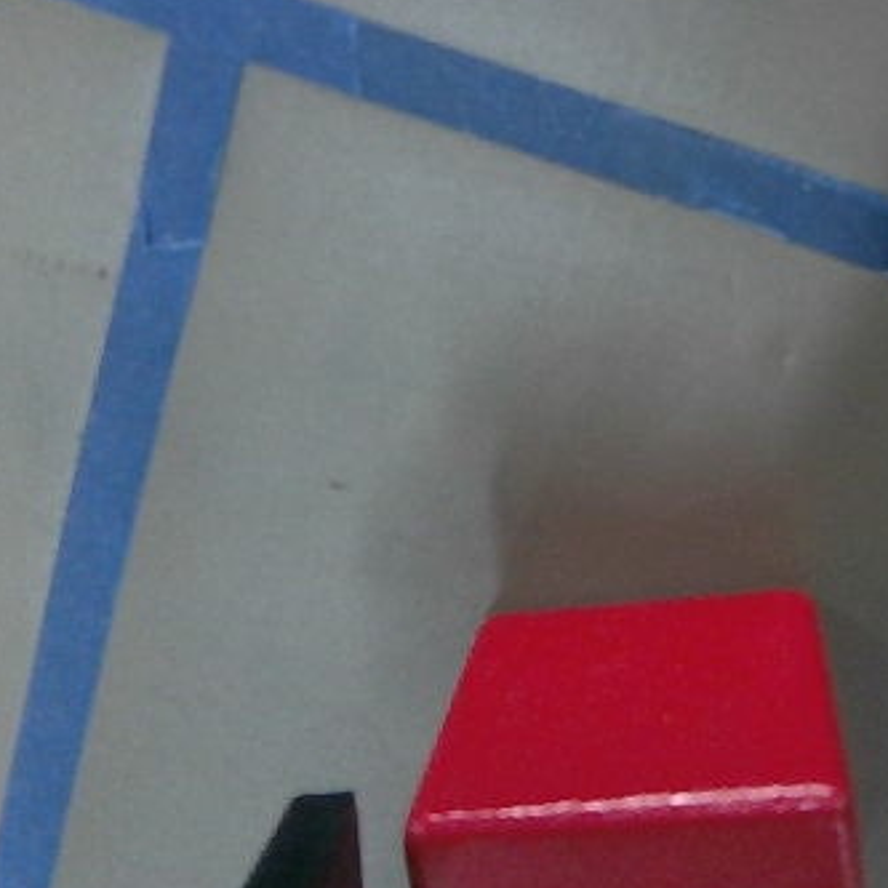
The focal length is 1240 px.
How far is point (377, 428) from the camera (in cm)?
17.2
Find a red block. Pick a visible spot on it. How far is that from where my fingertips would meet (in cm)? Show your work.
Where the fingertips would meet: pixel (727, 813), depth ≈ 16.0 cm
Red block: pixel (633, 825), depth ≈ 13.2 cm
Forward = object depth - fingertip depth = 13.2 - 16.0 = -2.8 cm
Right of the fingertips ≈ -1.2 cm
Down from the fingertips ≈ -0.9 cm
Total distance = √(forward² + right² + down²) = √((-2.8)² + (-1.2)² + (-0.9)²) = 3.2 cm
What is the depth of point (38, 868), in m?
0.195
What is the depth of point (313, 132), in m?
0.161
